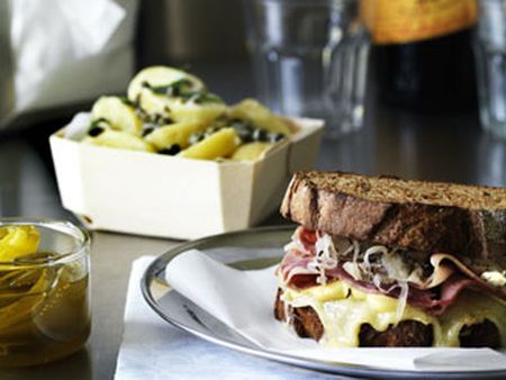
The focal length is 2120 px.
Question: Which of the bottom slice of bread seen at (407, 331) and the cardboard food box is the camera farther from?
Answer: The cardboard food box.

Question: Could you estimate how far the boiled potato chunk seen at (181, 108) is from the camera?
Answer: About 1174 millimetres.

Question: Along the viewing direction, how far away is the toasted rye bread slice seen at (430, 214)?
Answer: About 923 millimetres.

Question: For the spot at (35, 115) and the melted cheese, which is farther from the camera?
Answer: The spot at (35, 115).

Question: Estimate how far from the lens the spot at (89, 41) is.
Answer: About 1433 millimetres.

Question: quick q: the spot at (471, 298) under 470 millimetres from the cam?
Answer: No.

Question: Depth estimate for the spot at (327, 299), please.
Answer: About 938 millimetres.

